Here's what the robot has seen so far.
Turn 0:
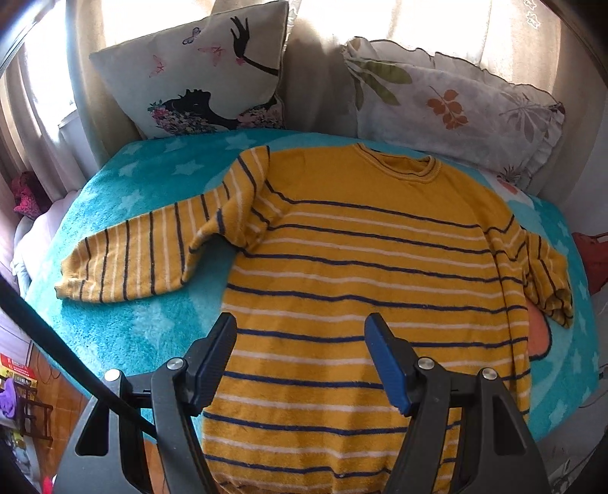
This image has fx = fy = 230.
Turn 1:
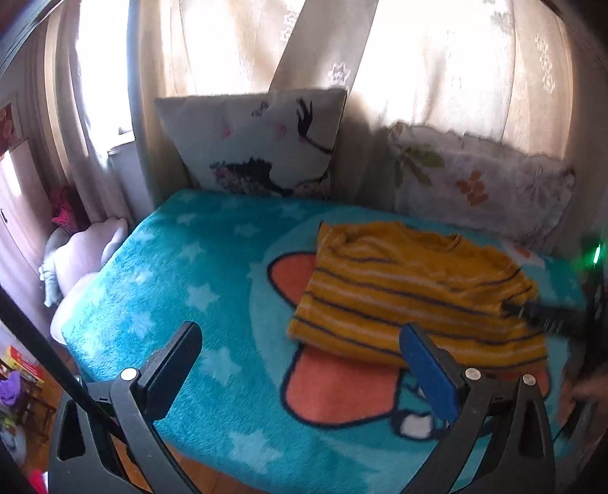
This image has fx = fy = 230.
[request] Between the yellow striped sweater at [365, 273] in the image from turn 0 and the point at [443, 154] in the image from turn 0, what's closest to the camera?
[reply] The yellow striped sweater at [365, 273] in the image from turn 0.
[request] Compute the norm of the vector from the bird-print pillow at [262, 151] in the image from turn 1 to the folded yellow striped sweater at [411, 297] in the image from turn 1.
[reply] Around 32.9 cm.
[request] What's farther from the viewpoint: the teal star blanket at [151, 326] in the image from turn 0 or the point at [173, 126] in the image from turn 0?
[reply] The point at [173, 126] in the image from turn 0.
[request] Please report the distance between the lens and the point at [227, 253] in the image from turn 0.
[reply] Around 24.4 cm.
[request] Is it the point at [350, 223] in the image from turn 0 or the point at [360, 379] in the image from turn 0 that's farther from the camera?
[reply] The point at [350, 223] in the image from turn 0.
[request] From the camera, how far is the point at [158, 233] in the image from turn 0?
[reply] Around 25.2 cm.
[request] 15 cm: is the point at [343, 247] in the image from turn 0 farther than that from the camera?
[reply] Yes.
